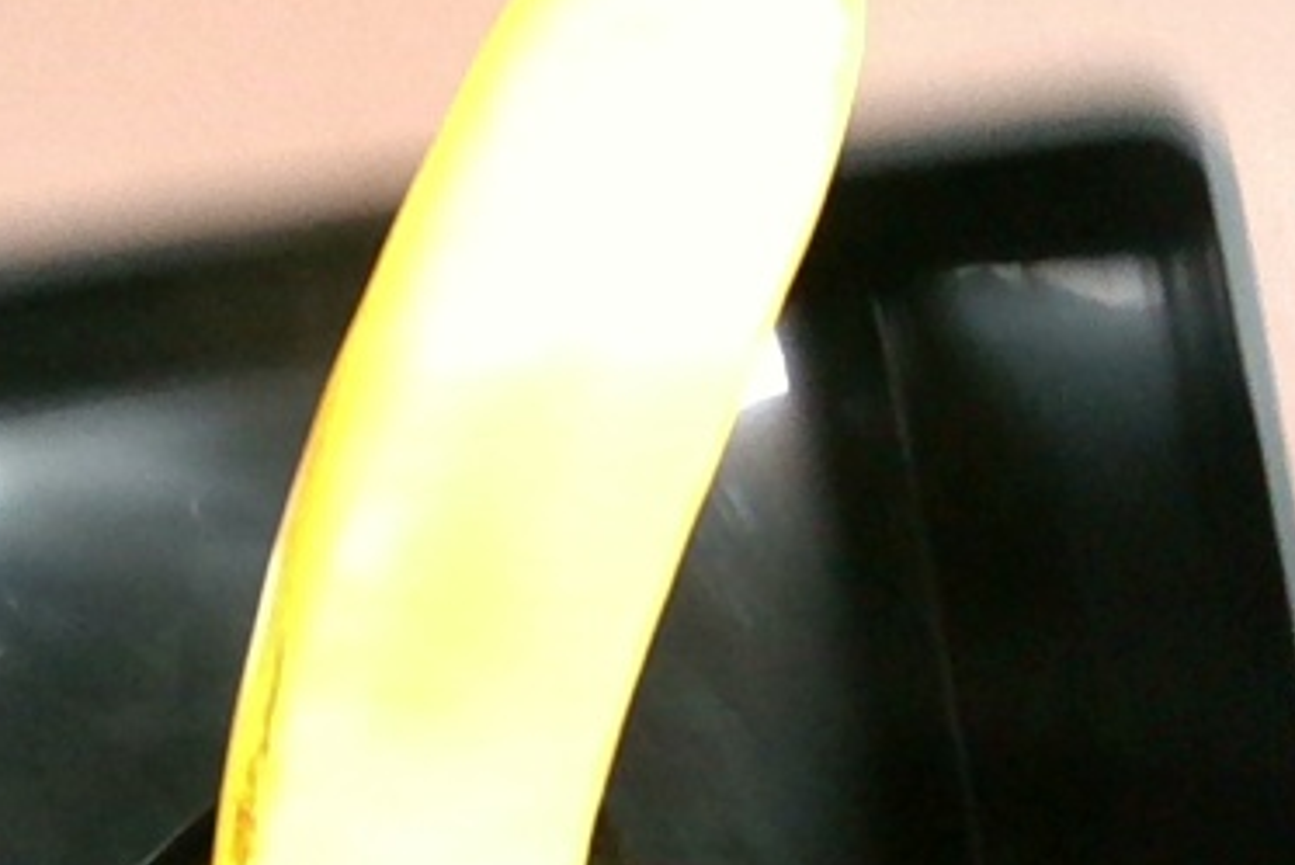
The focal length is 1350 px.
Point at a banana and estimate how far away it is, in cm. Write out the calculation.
Location: (612, 199)
Edge pixels: (302, 462), (676, 568)
Apparent size = √((676 - 302)² + (568 - 462)²) = 389 px
Actual size ≈ 3.2 cm
Distance = focal length × actual size / apparent size = 1350 × 3.2 / 389 = 11.1 cm
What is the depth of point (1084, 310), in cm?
20.2
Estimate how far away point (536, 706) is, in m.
0.109
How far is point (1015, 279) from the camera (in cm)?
21.7
